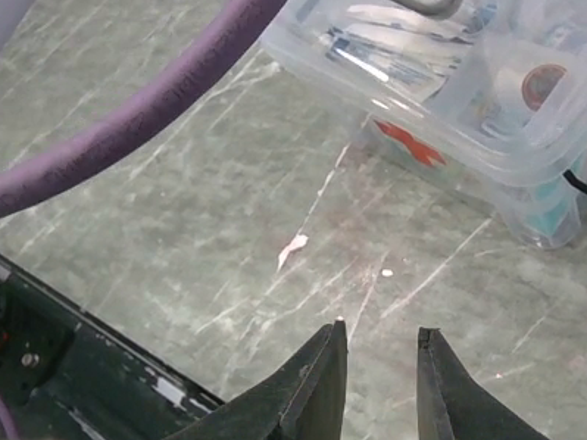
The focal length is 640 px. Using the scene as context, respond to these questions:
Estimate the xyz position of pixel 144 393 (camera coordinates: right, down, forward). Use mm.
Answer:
(-111, 133, 506)

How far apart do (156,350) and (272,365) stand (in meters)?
0.11

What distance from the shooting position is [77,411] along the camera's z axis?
1.741 ft

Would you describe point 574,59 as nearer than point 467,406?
No

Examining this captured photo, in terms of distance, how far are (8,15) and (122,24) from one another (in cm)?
20.5

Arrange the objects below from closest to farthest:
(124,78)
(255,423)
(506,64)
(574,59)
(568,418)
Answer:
(255,423) → (574,59) → (506,64) → (568,418) → (124,78)

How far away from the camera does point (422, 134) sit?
33.7 centimetres

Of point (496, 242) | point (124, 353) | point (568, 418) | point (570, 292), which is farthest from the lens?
point (124, 353)

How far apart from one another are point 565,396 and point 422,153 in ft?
0.58

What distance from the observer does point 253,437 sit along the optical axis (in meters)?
0.08

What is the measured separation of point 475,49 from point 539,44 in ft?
0.11

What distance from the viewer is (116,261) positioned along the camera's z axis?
0.58m

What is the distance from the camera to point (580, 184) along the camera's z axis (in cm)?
31.9

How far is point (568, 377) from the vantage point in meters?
0.35

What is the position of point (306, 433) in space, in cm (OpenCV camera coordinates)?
(0.2, 3.0, 9.0)

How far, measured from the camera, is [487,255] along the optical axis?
411 mm

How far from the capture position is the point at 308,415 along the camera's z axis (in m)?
0.09

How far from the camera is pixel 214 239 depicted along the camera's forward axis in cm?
53.6

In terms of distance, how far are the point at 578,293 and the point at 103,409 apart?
368 millimetres

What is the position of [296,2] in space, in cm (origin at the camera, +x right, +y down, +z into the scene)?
(0.4, -13.5, 41.0)

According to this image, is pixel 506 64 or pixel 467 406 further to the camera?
pixel 506 64

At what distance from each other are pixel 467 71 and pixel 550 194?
3.24 inches

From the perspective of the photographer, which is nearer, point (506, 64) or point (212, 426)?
point (212, 426)
